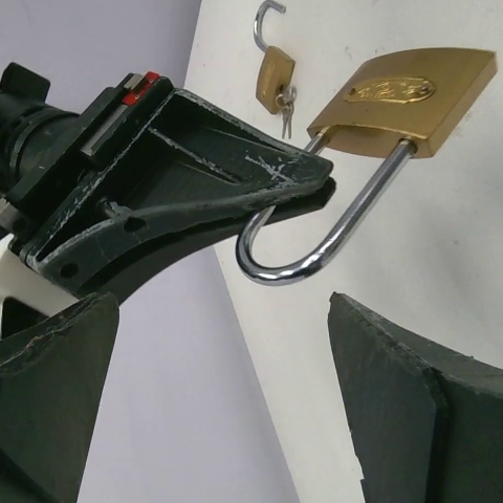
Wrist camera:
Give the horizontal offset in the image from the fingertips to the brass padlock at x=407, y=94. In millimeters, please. 69mm to the right
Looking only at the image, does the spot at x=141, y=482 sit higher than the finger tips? No
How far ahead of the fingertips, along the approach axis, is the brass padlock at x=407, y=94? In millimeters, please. Approx. 63mm
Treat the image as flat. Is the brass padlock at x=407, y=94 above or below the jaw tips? Above
